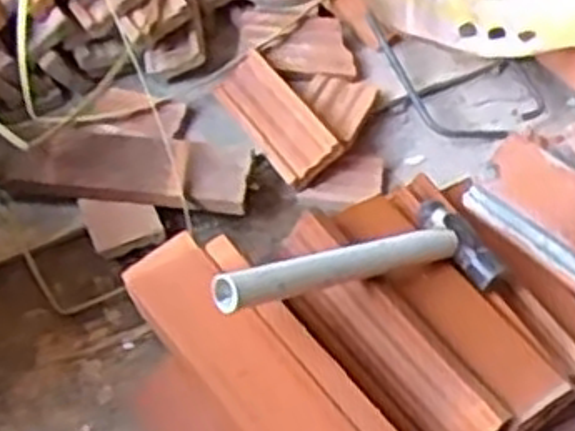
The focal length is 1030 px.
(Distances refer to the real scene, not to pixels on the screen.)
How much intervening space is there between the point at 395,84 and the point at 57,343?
411mm

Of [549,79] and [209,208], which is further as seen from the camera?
[549,79]

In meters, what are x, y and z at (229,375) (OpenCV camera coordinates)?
(-0.042, 0.115, 0.744)

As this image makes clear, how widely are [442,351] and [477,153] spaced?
30.2cm

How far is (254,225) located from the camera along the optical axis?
0.937m

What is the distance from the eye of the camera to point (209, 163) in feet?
3.026

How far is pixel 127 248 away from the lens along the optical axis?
89.2 centimetres

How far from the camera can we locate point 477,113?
3.347 feet

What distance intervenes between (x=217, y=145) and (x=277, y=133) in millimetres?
55

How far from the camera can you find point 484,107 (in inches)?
40.39

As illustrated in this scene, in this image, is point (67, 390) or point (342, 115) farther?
point (342, 115)

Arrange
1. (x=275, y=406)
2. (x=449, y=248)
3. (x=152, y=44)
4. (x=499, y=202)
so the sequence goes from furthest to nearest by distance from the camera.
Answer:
1. (x=152, y=44)
2. (x=499, y=202)
3. (x=449, y=248)
4. (x=275, y=406)

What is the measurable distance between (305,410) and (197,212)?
26.3cm

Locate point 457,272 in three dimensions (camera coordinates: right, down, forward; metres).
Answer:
(0.136, 0.045, 0.817)

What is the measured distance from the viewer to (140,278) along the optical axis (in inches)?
30.77

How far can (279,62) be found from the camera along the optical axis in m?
1.018

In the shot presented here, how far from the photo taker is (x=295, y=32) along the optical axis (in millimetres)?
1031

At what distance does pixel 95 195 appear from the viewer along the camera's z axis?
914 mm

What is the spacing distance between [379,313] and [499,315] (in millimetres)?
109

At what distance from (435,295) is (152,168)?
11.03 inches

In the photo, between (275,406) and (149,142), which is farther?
(149,142)

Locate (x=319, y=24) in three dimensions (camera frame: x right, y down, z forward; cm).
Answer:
(3.2, -19.0, 103.6)

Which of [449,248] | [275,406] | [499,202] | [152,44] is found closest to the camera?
[275,406]
